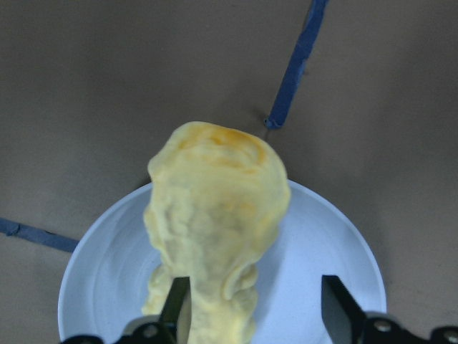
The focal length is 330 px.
Q1. Can you tell me the distance from the gripper's fingers to the plate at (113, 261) in centimetres?
A1. 10.1

